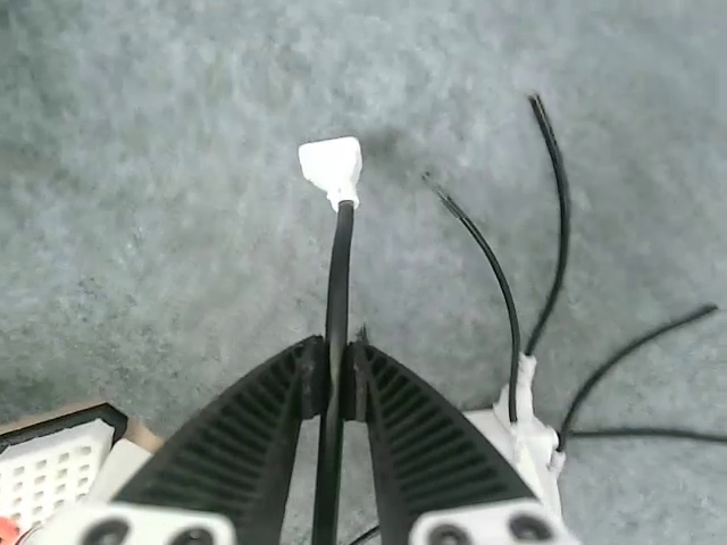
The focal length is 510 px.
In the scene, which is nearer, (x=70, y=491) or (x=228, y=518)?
(x=228, y=518)

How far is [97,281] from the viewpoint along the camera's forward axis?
9.35 inches

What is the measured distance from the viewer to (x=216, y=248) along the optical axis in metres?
0.24

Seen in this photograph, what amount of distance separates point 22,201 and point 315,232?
12.7 cm

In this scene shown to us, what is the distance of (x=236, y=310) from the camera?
25.0 cm

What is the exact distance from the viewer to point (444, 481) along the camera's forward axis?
0.282ft

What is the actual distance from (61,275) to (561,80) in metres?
0.24

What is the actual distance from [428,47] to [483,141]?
0.05m

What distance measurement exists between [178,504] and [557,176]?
0.743 ft

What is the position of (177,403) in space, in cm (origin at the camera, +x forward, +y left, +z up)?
(26.1, 9.1, -6.8)

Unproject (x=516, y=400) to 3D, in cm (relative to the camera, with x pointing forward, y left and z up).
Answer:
(26.9, -8.2, -6.9)

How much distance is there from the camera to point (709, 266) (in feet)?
0.91

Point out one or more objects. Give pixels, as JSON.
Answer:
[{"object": "white two-prong plug", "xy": [331, 168]}]

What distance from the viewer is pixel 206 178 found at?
0.23 metres

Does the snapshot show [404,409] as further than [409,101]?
No

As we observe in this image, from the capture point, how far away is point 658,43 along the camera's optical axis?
240 millimetres

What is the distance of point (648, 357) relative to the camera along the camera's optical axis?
28.8 cm

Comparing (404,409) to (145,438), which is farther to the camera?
(145,438)
